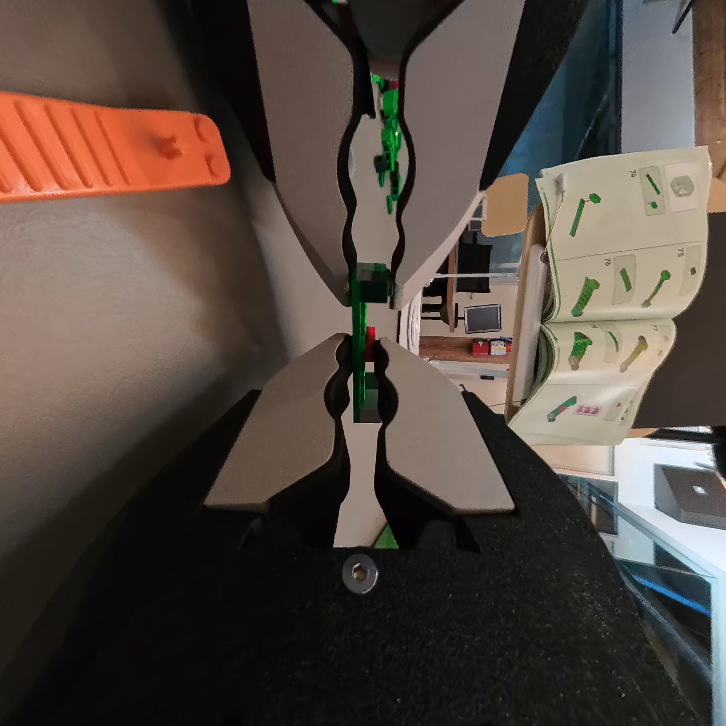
### i need the depth for the orange brick separator at pixel (102, 151)
Tell me briefly.
Roughly 6.3 centimeters.

### How far does the loose green bricks at pixel (387, 145) lie from the point of view of this shot? Answer in a sentence.
I'd estimate 28.2 centimeters.

### Depth check: is the spot at pixel (653, 105) in front of the spot at pixel (327, 27) from the camera's point of view? Reply YES or NO.
NO

### I'd like to know the distance between the spot at pixel (327, 27) and the orange brick separator at pixel (102, 151). Answer in a sentence.
I get 6.1 centimeters.

### Could you estimate how far the spot at pixel (82, 250) is from the camera? Answer in a sentence.
The spot at pixel (82, 250) sits about 6.6 centimeters away.

### Tell me how far it is between the loose green bricks at pixel (387, 145) and the spot at pixel (324, 490). Tell me briefly.
Roughly 31.5 centimeters in a straight line.

### Estimate the distance between the camera and the spot at pixel (58, 356). Tell me briefly.
Looks like 6.3 centimeters.

### depth check: the spot at pixel (646, 344) vs the spot at pixel (324, 490), which is farther
Answer in a sentence.
The spot at pixel (646, 344) sits farther back.

